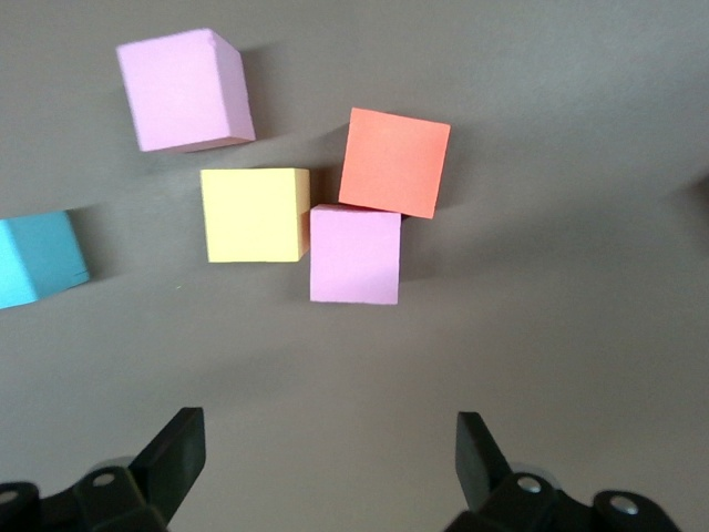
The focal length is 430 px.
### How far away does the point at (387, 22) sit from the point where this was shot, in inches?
12.2 inches

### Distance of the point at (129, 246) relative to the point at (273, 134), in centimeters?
15.0 centimeters

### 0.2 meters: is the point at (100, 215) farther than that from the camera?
yes

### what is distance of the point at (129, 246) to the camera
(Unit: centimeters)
35.0 centimeters

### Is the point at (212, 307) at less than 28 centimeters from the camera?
no

